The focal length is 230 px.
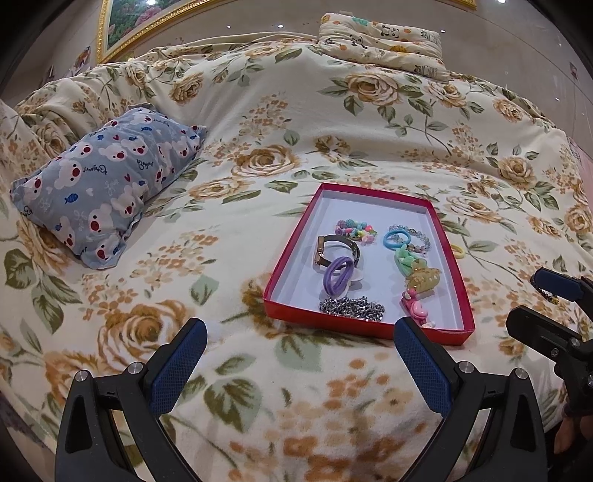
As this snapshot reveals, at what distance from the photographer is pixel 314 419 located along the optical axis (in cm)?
13.2

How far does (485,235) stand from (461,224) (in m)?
0.056

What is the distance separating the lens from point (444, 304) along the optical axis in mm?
223

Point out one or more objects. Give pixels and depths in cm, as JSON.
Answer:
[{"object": "floral blanket", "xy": [259, 129], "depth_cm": 58.1}, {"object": "red tray", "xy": [281, 270], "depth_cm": 25.7}]

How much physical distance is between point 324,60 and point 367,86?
0.153 m

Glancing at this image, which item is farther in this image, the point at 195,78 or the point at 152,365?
the point at 195,78

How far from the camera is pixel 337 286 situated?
240 millimetres

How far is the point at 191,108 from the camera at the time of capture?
0.599 meters

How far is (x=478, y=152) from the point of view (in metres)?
0.522

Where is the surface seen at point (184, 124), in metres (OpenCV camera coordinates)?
(-0.400, -0.446, 0.622)

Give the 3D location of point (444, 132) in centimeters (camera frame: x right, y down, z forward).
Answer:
(44.8, -37.8, 53.2)

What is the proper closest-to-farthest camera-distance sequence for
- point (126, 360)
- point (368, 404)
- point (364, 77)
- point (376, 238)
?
point (368, 404) → point (126, 360) → point (376, 238) → point (364, 77)

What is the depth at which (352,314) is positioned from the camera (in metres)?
0.221

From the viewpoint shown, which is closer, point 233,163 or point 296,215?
point 296,215

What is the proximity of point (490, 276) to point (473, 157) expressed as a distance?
52.8 centimetres

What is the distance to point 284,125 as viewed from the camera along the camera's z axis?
0.572 m

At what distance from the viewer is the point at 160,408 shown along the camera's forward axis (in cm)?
5.6

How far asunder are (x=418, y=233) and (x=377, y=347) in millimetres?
219
